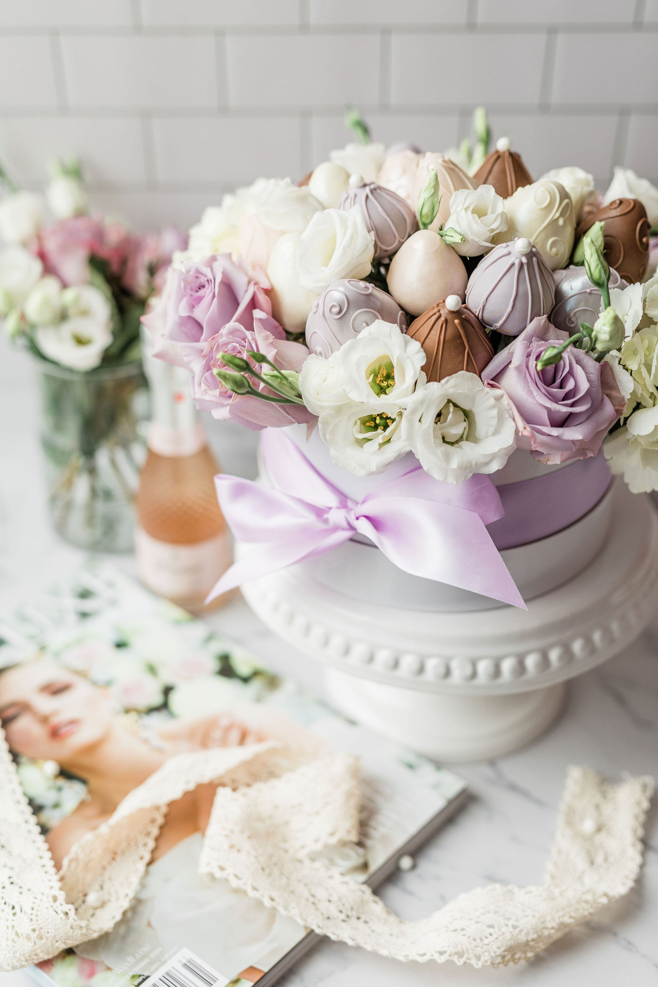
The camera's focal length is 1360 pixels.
- required jaw opening for the rosé wine bottle: 5cm
- the lavender rose at (555,395)_width: 6cm
- the glass vase grip opening: 7cm
- the lilac satin ribbon depth estimate: 65cm
- length of the glass vase: 12cm
- the rosé wine bottle z-depth: 87cm
